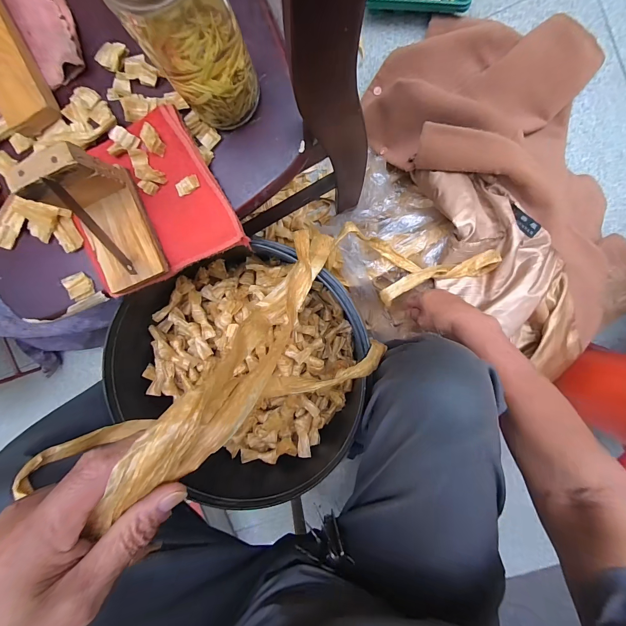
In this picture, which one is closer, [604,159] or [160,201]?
[160,201]

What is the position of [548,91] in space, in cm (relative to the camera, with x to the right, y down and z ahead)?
(48.0, -45.1, 65.3)

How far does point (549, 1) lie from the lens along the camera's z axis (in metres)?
0.670

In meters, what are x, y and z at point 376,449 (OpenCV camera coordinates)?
(0.066, 0.142, 0.331)

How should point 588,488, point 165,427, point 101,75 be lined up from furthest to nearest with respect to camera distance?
point 101,75, point 588,488, point 165,427

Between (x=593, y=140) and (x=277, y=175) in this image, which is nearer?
(x=277, y=175)

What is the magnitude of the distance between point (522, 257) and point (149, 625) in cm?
69.3

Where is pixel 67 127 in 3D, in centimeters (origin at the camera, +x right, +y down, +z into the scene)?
(-24.9, -18.8, 32.5)

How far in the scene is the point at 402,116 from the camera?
1.983 ft

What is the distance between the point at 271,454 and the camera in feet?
1.514

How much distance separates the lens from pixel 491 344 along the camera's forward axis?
0.403 meters

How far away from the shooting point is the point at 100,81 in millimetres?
324

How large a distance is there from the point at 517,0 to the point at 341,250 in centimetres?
68.8

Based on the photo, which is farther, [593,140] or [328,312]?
[593,140]

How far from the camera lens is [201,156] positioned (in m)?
0.309

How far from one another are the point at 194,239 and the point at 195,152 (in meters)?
0.082

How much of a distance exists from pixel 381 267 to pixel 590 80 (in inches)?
23.68

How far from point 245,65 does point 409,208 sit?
445 millimetres

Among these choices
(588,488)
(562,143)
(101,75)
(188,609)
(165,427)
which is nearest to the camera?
(165,427)

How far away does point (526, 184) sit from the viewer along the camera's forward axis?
0.511m

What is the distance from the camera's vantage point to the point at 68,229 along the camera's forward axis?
334mm

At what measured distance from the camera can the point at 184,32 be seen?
0.258 meters

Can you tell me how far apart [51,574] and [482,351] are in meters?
0.430
